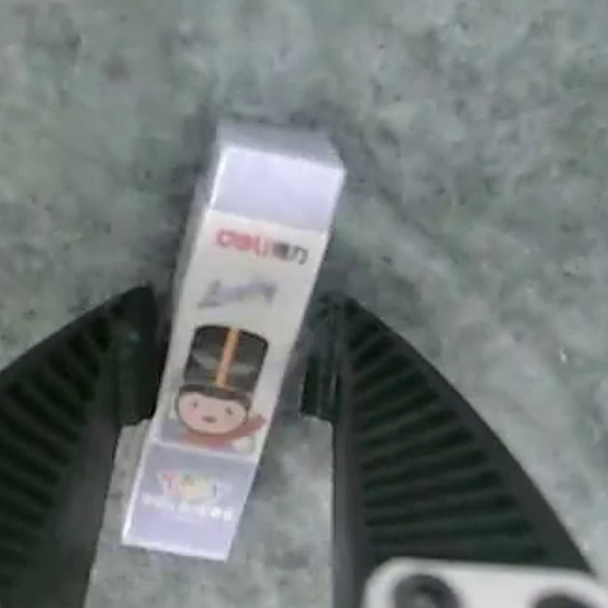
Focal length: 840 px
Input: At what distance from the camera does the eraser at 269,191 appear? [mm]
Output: Somewhere near 109 mm.
